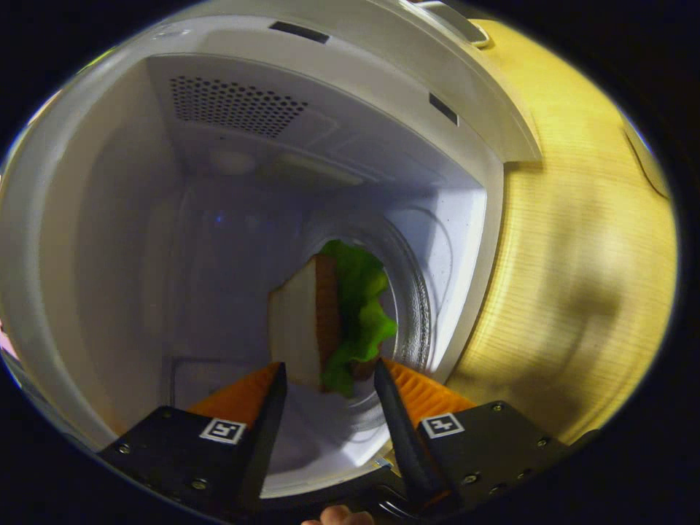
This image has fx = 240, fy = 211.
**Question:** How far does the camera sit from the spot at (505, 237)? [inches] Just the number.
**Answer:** 6.1

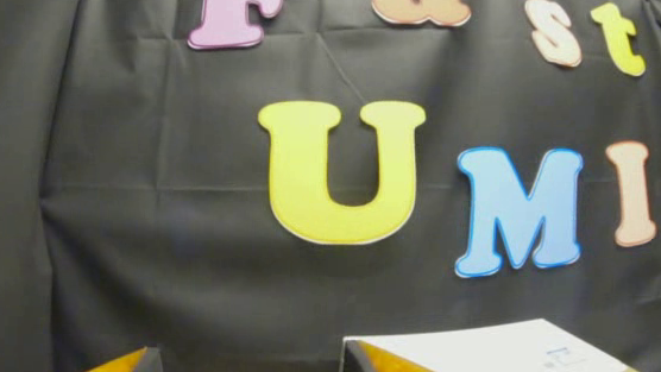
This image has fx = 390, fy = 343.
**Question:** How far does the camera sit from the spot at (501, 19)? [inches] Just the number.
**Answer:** 34.6

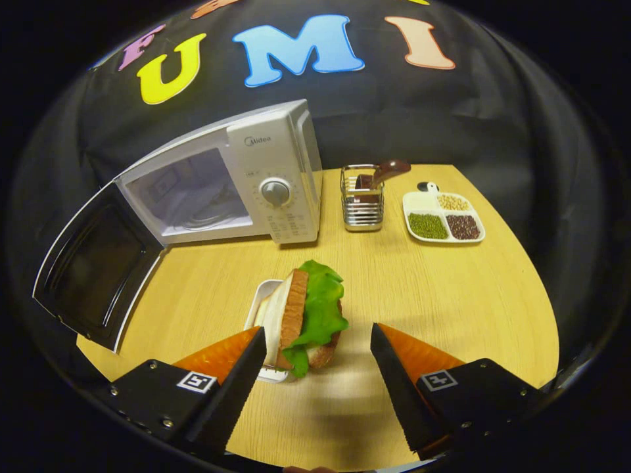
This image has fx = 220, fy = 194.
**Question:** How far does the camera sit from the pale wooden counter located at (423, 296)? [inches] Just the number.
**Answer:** 10.4

